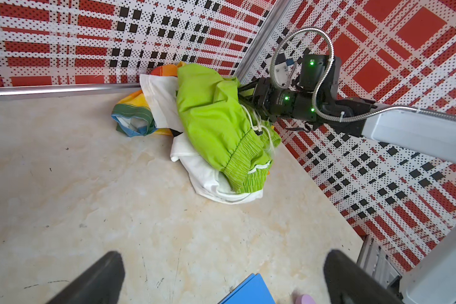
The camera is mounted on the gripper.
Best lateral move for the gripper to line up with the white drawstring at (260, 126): right.
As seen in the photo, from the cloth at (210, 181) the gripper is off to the right.
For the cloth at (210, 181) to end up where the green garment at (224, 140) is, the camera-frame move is 3.2 centimetres to the right, 8.6 centimetres up and 3.1 centimetres back.
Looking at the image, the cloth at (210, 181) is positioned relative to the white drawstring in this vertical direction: down.
